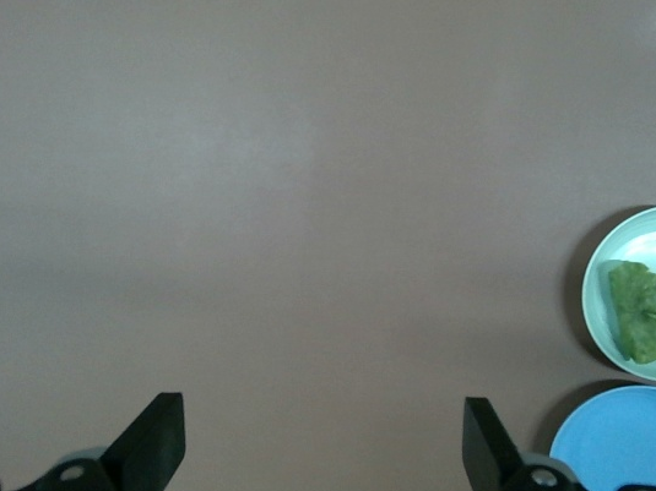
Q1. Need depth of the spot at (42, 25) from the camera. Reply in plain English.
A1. The distance between the lens and the spot at (42, 25) is 22.6 inches.

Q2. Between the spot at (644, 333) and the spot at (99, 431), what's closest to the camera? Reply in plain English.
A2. Of the spot at (644, 333) and the spot at (99, 431), the lower depth value goes to the spot at (644, 333).

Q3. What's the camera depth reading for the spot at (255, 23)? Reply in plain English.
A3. The z-distance from the camera to the spot at (255, 23) is 21.5 inches.

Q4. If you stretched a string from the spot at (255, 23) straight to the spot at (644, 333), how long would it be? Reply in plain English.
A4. The spot at (255, 23) and the spot at (644, 333) are 22.0 inches apart.

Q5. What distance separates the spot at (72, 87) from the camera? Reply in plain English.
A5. The depth of the spot at (72, 87) is 22.7 inches.

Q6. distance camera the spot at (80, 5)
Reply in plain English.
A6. Relative to the camera, the spot at (80, 5) sits at a depth of 22.3 inches.

